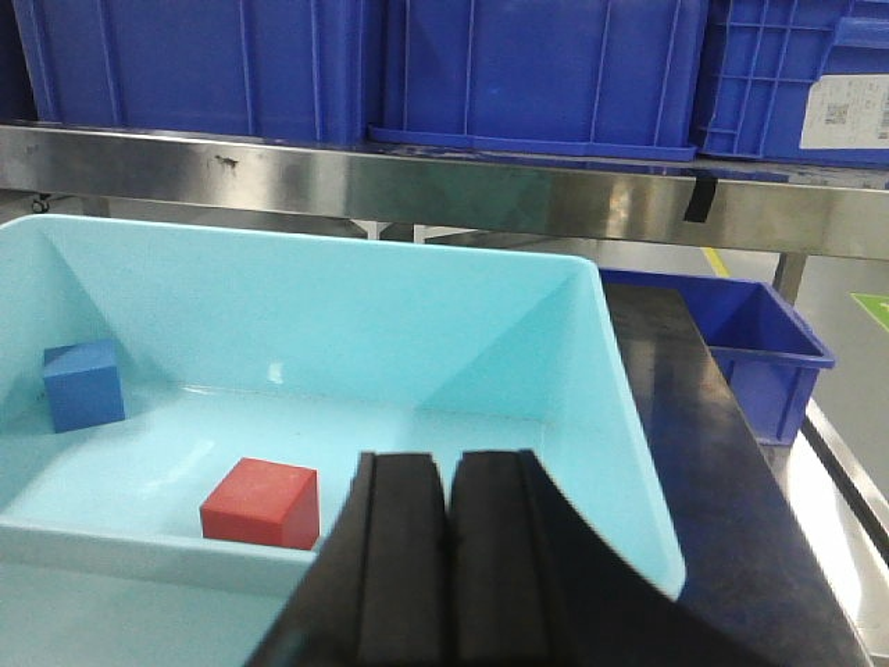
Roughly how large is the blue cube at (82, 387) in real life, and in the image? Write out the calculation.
True size: about 4.4 cm
Edges: (75, 345), (90, 426)
Apparent size = sqrt((90 - 75)^2 + (426 - 345)^2) = 82 px
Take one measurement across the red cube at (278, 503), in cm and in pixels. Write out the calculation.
True size: about 4.6 cm
Edges: (209, 495), (318, 509)
Apparent size = sqrt((318 - 209)^2 + (509 - 495)^2) = 110 px
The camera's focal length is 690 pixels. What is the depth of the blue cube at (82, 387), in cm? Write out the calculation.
Depth = focal length * true size / apparent size = 690 * 4.4 / 82 = 37.0 cm
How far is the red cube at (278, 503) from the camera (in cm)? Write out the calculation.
Depth = focal length * true size / apparent size = 690 * 4.6 / 110 = 28.9 cm
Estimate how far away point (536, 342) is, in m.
0.375
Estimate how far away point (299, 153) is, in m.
0.588
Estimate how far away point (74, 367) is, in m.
0.359
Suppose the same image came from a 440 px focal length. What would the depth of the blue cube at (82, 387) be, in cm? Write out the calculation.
Depth = focal length * true size / apparent size = 440 * 4.4 / 82 = 23.6 cm
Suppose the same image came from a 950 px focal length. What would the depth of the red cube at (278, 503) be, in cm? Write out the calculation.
Depth = focal length * true size / apparent size = 950 * 4.6 / 110 = 39.7 cm
